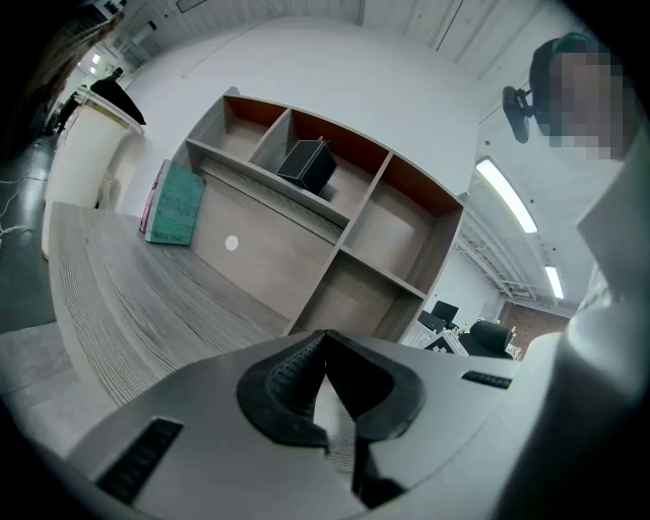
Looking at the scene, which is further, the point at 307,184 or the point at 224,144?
the point at 224,144

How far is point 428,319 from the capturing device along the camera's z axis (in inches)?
97.10

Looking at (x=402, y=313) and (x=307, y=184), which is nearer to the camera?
(x=307, y=184)

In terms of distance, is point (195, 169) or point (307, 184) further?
point (195, 169)

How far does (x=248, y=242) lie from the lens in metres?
0.46

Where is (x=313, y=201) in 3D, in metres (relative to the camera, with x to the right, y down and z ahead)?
(-0.023, -0.131, 0.347)

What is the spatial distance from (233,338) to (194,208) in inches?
18.83

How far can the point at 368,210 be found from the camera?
455 millimetres

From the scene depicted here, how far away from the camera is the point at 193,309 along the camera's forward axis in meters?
0.26

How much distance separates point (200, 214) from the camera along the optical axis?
462 millimetres

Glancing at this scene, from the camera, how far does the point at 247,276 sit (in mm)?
462

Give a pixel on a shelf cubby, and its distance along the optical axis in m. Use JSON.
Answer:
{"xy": [352, 161], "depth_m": 0.446}

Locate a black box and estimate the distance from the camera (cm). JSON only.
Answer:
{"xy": [307, 166], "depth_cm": 29.8}

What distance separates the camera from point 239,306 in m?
0.37

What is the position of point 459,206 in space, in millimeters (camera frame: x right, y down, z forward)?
(376, -140, 329)

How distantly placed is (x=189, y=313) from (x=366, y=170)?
0.61m

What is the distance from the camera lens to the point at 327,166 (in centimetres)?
34.0

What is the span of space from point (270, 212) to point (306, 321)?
0.36 metres

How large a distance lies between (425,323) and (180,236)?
136.37 inches
